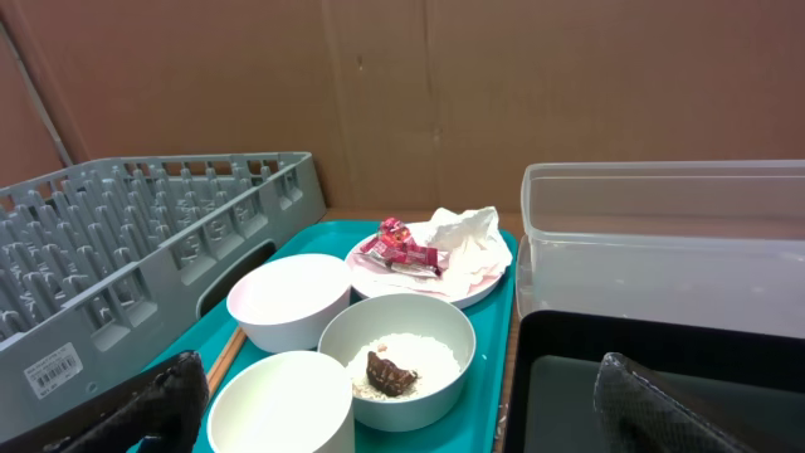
axial distance tip to the black tray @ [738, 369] - 15.6 centimeters
axial distance tip to the rice - 19.6 centimeters
required lateral move for the black tray - right
hand lateral shift for the rice - 1.7 centimeters right
